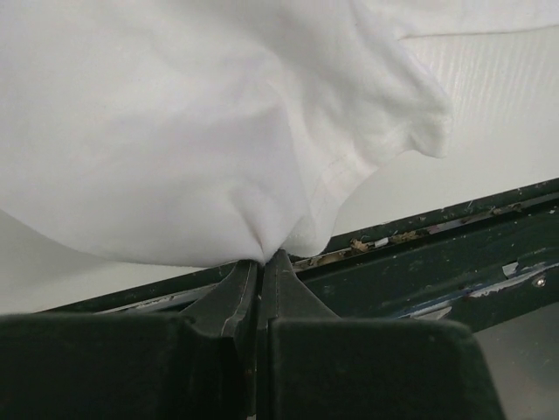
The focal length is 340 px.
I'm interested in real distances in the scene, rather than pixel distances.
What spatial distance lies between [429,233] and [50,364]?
22.8cm

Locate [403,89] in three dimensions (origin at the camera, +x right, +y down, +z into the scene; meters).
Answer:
(0.052, -0.053, 0.146)

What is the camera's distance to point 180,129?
134mm

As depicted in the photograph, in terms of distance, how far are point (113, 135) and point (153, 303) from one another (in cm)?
9.6

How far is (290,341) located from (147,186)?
0.12 m

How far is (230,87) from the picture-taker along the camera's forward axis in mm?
135

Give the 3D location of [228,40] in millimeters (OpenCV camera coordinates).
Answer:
(-20, -65, 128)

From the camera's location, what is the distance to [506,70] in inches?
6.73

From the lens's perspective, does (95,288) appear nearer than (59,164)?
No

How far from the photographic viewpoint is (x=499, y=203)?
0.756 ft

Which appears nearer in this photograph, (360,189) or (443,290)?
(360,189)

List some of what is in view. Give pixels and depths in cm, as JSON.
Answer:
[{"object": "dark frame rail", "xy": [419, 254], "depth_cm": 23.1}]

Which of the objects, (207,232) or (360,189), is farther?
(360,189)

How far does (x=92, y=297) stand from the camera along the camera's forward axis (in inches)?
6.40

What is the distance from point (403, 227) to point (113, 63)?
6.98 inches

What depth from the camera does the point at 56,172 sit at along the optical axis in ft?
0.42

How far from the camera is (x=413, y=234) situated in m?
0.22

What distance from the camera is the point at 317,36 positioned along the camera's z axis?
0.13m
